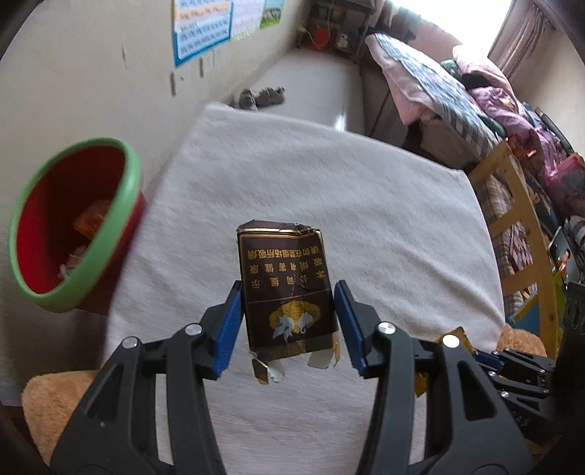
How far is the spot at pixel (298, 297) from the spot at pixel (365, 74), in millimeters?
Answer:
about 1901 millimeters
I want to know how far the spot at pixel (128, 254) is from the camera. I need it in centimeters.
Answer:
about 18.3 centimeters
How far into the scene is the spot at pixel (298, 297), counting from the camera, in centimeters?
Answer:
about 11.4 centimeters
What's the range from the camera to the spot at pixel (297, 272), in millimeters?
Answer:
about 120 millimeters
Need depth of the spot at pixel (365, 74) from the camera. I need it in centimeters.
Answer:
about 140.4 centimeters
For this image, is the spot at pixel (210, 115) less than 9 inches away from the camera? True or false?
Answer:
false
